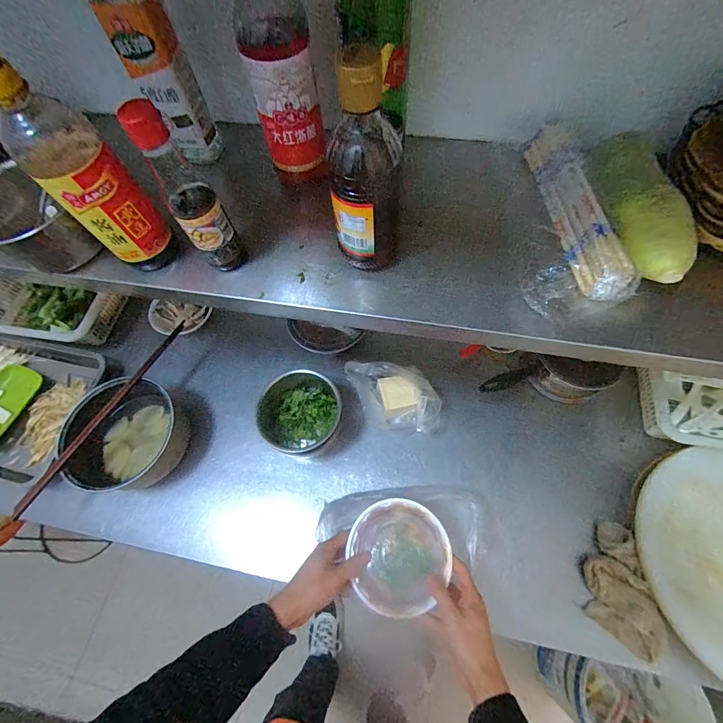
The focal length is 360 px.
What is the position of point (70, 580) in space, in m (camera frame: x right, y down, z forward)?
(-1.086, 0.817, 1.326)

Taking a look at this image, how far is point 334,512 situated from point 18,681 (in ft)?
5.132

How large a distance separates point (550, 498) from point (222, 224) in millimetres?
706

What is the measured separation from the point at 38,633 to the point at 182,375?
4.365 ft

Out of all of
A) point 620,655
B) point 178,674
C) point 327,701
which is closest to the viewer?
point 178,674

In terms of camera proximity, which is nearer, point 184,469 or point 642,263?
point 642,263

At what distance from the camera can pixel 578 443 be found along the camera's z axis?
71.3cm

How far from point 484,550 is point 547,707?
1014mm

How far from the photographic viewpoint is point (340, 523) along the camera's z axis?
60.5cm

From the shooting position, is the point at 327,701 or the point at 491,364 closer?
the point at 491,364

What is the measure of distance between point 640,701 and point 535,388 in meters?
0.997

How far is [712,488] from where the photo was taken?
625 millimetres

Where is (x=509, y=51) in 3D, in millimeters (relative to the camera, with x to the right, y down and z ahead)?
(174, -366, 420)

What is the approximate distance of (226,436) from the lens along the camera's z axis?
74.1 cm

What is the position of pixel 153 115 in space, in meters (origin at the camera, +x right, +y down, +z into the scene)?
(-0.162, -0.191, 0.276)

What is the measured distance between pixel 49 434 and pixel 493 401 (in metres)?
0.926

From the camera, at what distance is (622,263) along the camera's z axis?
348 millimetres

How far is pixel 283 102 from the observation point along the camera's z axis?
362 mm

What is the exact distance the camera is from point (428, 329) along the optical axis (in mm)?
765

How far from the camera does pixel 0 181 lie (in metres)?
0.414

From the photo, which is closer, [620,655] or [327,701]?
[620,655]

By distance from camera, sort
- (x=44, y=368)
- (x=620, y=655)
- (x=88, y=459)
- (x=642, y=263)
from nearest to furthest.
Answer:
(x=642, y=263)
(x=620, y=655)
(x=88, y=459)
(x=44, y=368)

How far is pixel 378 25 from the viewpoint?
33.3cm
